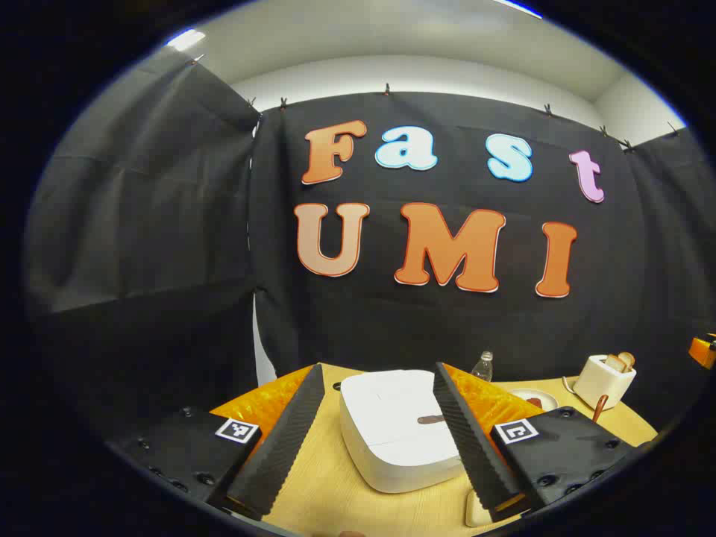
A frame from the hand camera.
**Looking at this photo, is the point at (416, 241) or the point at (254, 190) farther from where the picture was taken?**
point at (254, 190)

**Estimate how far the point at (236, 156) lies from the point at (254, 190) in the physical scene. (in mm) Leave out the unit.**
207

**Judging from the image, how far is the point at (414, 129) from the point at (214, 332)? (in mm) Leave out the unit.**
1171

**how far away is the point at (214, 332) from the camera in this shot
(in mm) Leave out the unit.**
769

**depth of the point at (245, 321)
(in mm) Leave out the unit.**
944

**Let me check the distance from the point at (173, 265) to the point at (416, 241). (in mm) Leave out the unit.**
814

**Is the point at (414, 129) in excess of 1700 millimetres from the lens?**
Nope.

